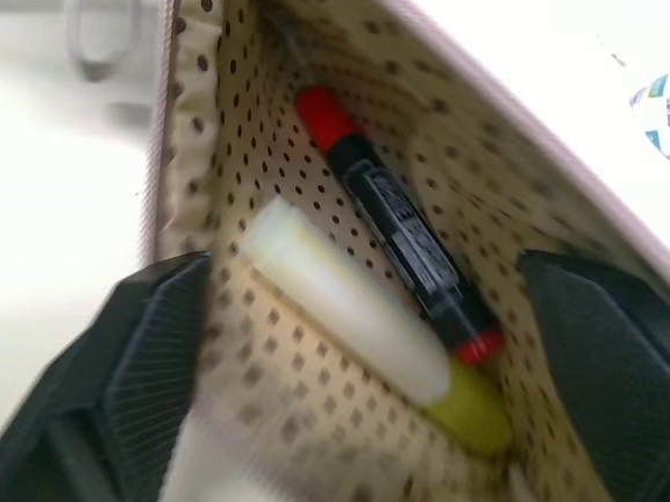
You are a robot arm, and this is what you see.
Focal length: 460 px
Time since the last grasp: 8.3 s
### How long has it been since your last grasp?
8.3 seconds

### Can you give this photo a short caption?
Two chunky pens rest inside an open, polka-dot-lined container.

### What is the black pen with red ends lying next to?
A white and yellow-green pen

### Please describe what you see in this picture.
Between two dark gripper fingers is an open container with a beige, dark-dotted lining, holding a black marker with red ends and a white pen with a yellow-green end, on a pale surface.

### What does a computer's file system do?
It organizes how files are stored, named and found on a storage device.

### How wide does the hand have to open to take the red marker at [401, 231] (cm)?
1.5cm

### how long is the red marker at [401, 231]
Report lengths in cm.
9.9cm

